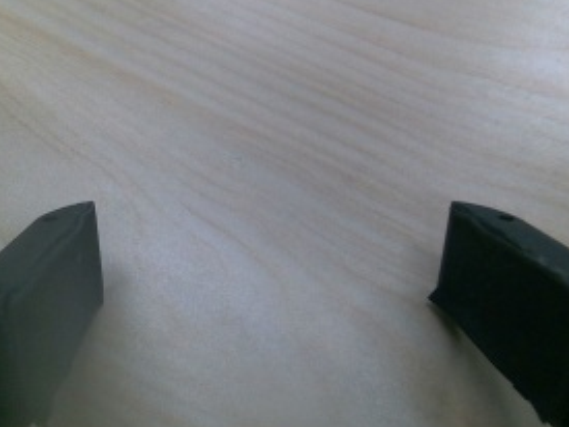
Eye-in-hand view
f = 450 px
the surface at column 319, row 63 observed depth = 5.4 inches.
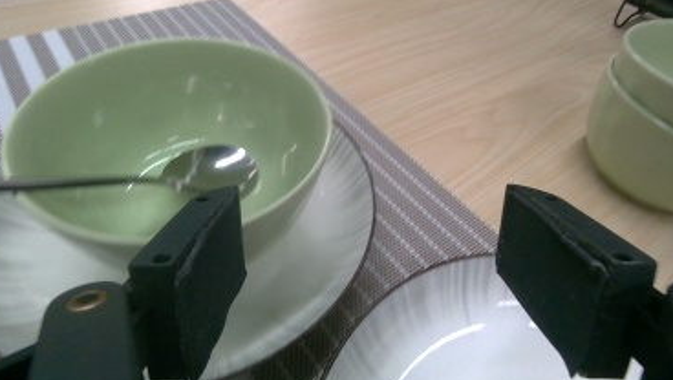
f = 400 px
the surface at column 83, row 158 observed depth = 6.9 inches.
